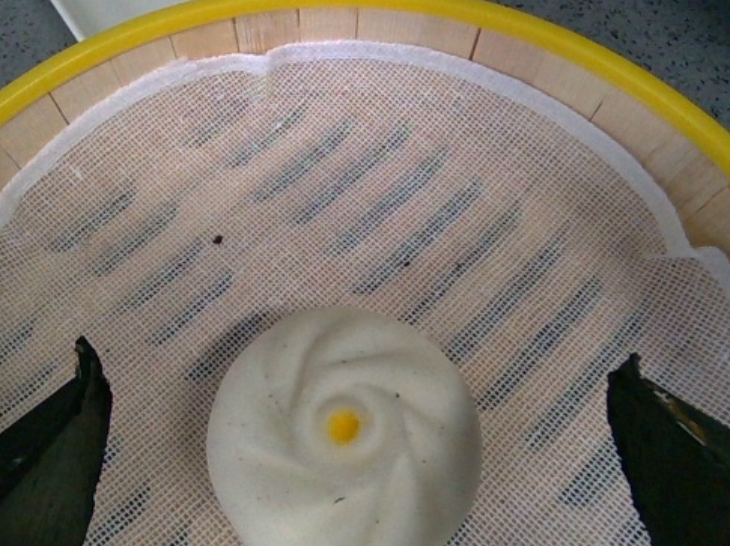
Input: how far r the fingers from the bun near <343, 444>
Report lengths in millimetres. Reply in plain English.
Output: The Euclidean distance from the gripper fingertips to the bun near <343, 444> is 14 millimetres.
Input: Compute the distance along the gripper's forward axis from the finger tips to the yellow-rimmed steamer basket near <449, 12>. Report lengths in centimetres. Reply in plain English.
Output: Along where the gripper points, the separation between its tips and the yellow-rimmed steamer basket near <449, 12> is 8.7 centimetres.
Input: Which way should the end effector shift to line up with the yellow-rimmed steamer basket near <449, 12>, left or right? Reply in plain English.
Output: From the hand's current position, the yellow-rimmed steamer basket near <449, 12> is to the right.
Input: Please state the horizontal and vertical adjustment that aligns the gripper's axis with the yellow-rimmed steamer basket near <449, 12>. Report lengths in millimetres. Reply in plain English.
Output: In the gripper's frame, pointing the fingers straight at the yellow-rimmed steamer basket near <449, 12> calls for a shift of 30 millimetres to the right and 48 millimetres up.
